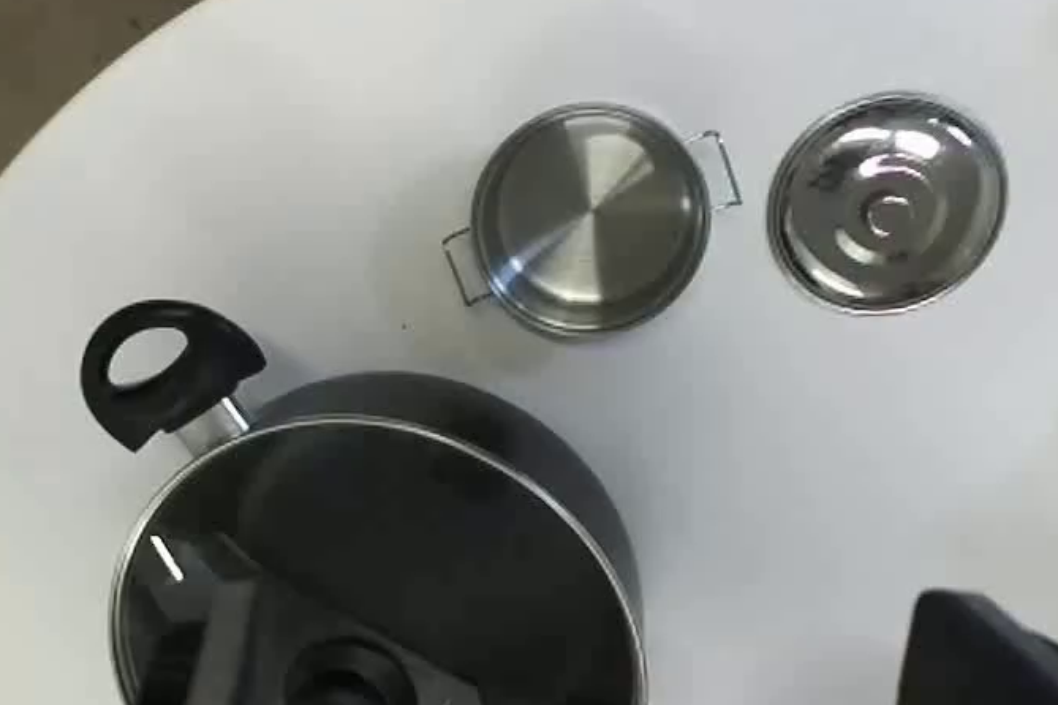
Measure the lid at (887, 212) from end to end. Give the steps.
True size ≈ 9.2 cm
Edge pixels: (887, 95), (887, 312)
Size in pixels = 312 - 95 = 217 px
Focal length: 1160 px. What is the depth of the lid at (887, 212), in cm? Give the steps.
Distance = focal length × true size / size in pixels = 1160 × 9.2 / 217 = 49.2 cm
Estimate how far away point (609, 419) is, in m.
0.573
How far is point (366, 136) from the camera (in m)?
0.556
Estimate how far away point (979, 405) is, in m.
0.523
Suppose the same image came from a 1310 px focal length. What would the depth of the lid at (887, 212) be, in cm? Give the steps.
Distance = focal length × true size / size in pixels = 1310 × 9.2 / 217 = 55.5 cm
